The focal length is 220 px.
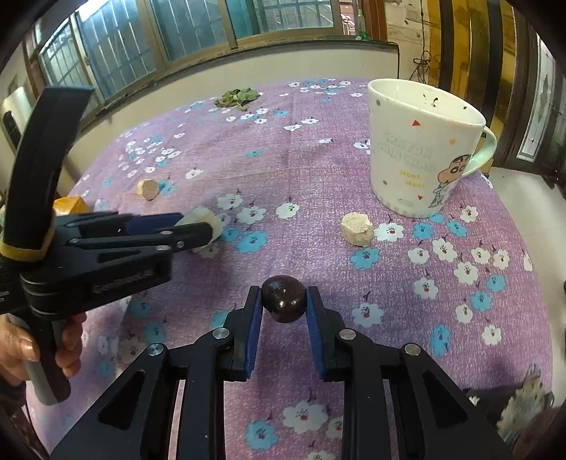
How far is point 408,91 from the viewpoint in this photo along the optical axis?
0.473 ft

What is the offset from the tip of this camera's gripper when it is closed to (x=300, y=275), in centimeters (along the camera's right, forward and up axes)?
(1.3, 2.9, 0.8)

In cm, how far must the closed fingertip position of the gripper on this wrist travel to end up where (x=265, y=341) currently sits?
3.5

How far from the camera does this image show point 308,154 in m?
0.25

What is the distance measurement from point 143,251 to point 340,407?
0.462 feet

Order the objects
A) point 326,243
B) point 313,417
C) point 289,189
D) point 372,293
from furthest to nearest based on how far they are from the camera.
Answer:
point 289,189 > point 326,243 > point 372,293 > point 313,417

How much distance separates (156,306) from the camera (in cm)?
16.0

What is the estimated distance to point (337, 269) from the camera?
0.15m

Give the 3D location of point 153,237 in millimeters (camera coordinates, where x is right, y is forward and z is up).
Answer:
(-74, 111, -1)

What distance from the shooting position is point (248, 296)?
0.352ft

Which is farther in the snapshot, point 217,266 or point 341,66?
point 341,66

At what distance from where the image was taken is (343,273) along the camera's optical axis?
0.15 metres

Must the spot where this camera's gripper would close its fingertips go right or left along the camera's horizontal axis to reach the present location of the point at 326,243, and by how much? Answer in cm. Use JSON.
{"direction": "right", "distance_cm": 3.5}

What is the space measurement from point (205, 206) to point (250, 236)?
7.2 centimetres

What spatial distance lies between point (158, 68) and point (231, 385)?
1626 millimetres

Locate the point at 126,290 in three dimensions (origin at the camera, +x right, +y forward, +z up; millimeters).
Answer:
(-70, 78, -25)

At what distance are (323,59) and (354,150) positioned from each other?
3.442 feet

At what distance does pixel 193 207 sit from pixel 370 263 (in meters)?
0.18

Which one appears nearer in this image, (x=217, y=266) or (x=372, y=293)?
(x=372, y=293)

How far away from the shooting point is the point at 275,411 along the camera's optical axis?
102 millimetres

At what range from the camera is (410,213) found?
0.17 metres

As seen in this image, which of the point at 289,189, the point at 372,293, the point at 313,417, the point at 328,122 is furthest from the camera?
the point at 328,122

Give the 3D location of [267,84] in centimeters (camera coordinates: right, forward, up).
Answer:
(-3.6, 49.7, 41.9)

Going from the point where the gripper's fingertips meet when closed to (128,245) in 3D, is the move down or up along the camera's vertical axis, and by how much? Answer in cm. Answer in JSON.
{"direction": "up", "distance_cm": 3.2}

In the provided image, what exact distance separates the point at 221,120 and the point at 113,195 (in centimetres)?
25.5

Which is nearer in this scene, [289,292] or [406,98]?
[289,292]

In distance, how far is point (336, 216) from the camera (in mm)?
185
